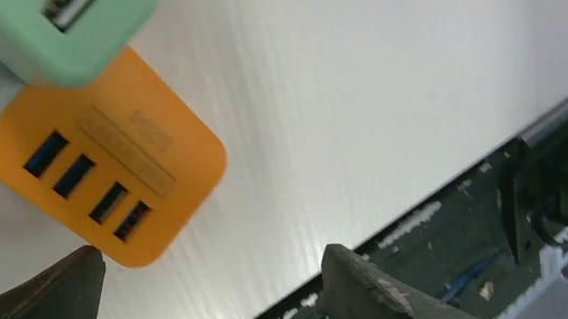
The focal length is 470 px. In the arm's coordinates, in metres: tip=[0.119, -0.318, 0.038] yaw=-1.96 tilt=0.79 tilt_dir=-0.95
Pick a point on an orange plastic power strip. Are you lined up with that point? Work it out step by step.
Orange plastic power strip: at (120, 155)
Spot straight below the gripper: (171, 228)
Error right in the image ~ -0.028 m
Error up in the image ~ 0.034 m
Image right, in the arm's axes = (cos(yaw), sin(yaw)) = (cos(-1.96), sin(-1.96)) = (-0.379, -0.925)
Image up, in the arm's axes = (-sin(yaw), cos(yaw)) = (0.925, -0.379)
Move = error right * image right + error up * image up = -0.028 * (-0.379, -0.925) + 0.034 * (0.925, -0.379) = (0.042, 0.013) m
Goal = tip + move = (0.119, -0.318) + (0.042, 0.013) = (0.161, -0.305) m
Length of the move = sqrt(0.042**2 + 0.013**2) = 0.044 m
Lined up (within 0.02 m)? 0.044 >= 0.02, so no
